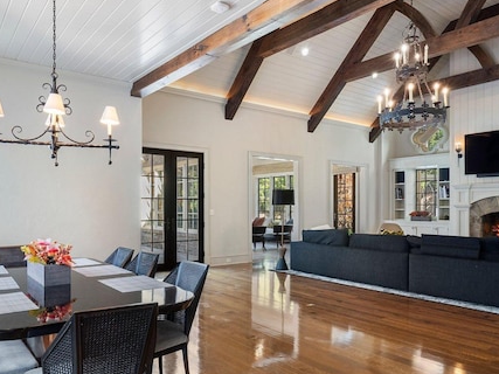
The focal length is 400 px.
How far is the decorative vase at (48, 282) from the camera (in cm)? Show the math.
Endpoints: (48, 264), (48, 308)
Real size ~ 28.6 cm
Apparent size = 308 - 264 = 44 px
Depth = focal length * real size / apparent size = 400 * 28.6 / 44 = 260.0 cm
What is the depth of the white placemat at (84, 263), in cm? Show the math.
Endpoints: (73, 263), (100, 262)
Real size ~ 26.2 cm
Apparent size = sqrt((100 - 73)**2 + (263 - 262)**2) = 27 px
Depth = focal length * real size / apparent size = 400 * 26.2 / 27 = 388.1 cm
